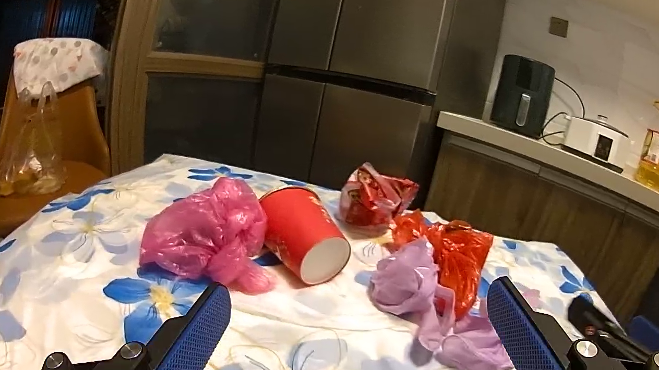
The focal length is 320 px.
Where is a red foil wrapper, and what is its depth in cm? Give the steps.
Position in the image: (374, 196)
Edge pixels: (363, 230), (385, 175)
Size in the image = √((385 − 363)² + (230 − 175)²) = 59 px
Physical size ≈ 7.2 cm
Distance = focal length × physical size ÷ size in the image = 320 × 7.2 ÷ 59 = 39.1 cm
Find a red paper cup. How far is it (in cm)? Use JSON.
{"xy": [306, 237], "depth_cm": 25.6}
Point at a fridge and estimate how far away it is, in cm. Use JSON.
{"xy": [363, 21], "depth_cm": 87.7}
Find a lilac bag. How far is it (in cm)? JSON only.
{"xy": [416, 292], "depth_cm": 23.6}
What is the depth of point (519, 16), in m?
1.166
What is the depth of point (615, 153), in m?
0.822
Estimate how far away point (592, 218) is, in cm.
72.2
